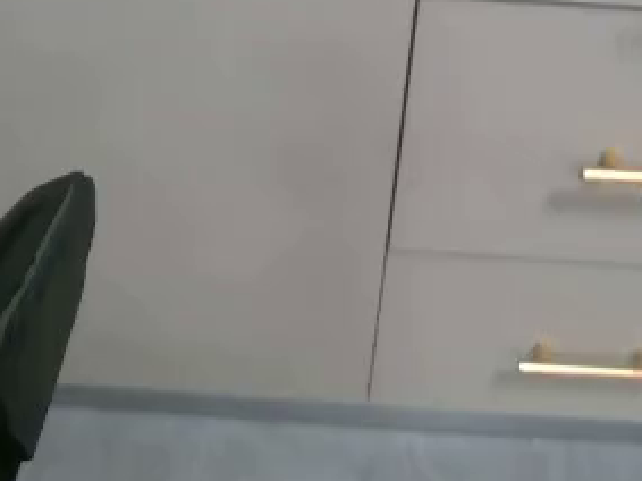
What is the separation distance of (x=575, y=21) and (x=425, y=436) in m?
0.48

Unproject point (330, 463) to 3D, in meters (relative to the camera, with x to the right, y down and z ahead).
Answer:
(0.010, 0.234, 0.791)

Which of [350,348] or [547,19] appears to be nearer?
[547,19]

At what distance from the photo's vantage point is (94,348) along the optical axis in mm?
802

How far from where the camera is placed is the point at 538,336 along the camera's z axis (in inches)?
30.01

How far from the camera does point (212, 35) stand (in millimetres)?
525

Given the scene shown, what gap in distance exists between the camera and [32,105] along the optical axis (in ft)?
1.87

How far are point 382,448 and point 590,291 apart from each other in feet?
0.90

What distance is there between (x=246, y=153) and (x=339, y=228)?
11.4 centimetres

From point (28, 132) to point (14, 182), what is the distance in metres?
0.06

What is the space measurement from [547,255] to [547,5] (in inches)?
10.02

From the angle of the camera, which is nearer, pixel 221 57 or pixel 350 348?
pixel 221 57

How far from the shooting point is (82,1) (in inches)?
20.01

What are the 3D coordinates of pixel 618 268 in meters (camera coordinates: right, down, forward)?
(0.276, 0.026, 0.688)

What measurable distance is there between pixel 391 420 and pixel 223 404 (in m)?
0.19

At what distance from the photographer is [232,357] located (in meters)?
0.80

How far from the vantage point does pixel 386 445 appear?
80.5 cm

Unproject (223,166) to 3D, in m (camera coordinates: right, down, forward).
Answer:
(-0.080, -0.061, 0.610)

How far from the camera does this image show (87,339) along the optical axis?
783 mm

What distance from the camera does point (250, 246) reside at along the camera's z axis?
67.7 cm

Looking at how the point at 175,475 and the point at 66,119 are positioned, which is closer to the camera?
the point at 66,119
